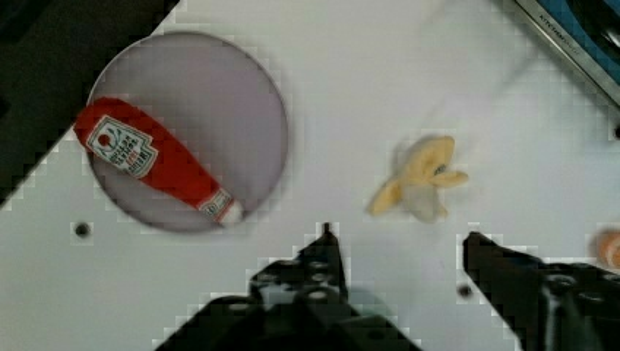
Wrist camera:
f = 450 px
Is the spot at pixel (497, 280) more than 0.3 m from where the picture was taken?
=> no
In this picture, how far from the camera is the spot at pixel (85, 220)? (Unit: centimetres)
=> approx. 55.8 cm
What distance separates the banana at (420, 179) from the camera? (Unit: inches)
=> approx. 22.1 in
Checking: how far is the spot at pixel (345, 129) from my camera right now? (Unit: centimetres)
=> approx. 56.3 cm
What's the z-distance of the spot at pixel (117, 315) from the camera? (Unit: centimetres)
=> approx. 55.8 cm
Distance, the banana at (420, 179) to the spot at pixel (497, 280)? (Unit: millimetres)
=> approx. 419 mm
